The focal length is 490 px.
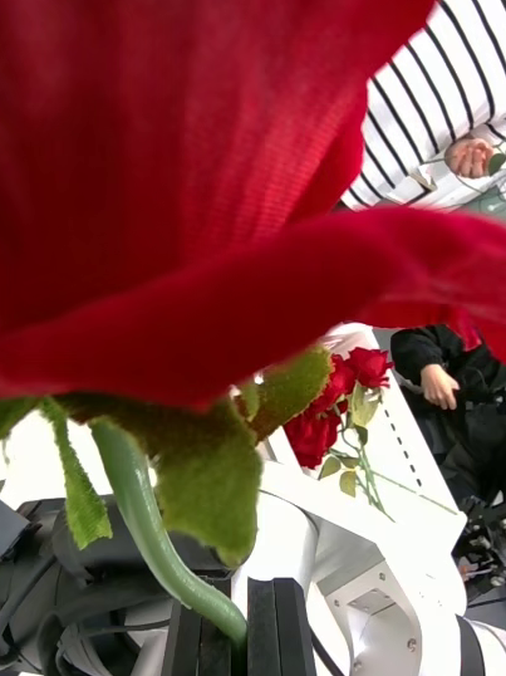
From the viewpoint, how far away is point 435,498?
0.813 m

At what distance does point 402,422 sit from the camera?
83.3 centimetres

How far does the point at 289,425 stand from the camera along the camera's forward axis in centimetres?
69.7

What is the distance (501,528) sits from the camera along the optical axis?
1.009 metres

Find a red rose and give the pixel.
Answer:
[170, 131]

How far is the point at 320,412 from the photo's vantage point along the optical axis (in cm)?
68.6

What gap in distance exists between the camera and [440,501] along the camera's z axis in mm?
810

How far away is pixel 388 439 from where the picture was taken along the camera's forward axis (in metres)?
0.846
